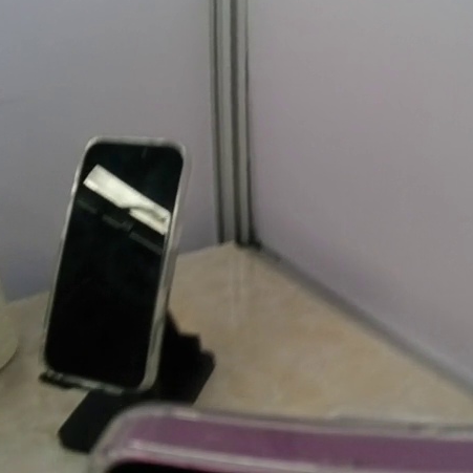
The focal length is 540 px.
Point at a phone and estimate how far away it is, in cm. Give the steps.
Position in the image: (107, 302)
Opposite edges: (94, 388), (135, 137)
Size in pixels = √((135 − 94)² + (388 − 137)²) = 254 px
Actual size ≈ 15.0 cm
Depth = focal length × actual size / size in pixels = 540 × 15.0 / 254 = 31.9 cm
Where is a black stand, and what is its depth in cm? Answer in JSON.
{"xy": [187, 367], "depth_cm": 36.9}
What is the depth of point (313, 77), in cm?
48.7
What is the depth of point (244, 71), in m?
0.568
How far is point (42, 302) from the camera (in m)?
0.458
